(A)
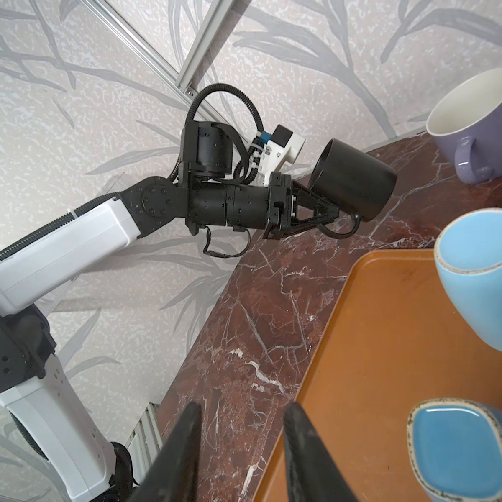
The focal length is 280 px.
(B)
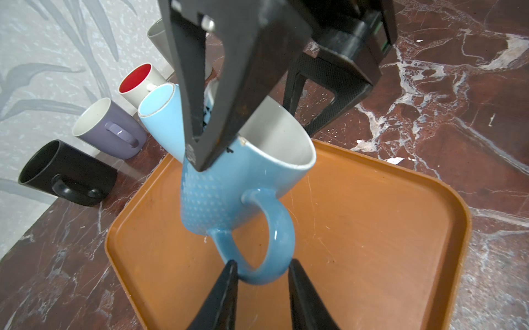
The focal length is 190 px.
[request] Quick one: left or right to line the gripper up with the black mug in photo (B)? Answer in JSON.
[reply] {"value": "left"}
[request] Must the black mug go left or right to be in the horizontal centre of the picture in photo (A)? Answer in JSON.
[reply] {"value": "left"}
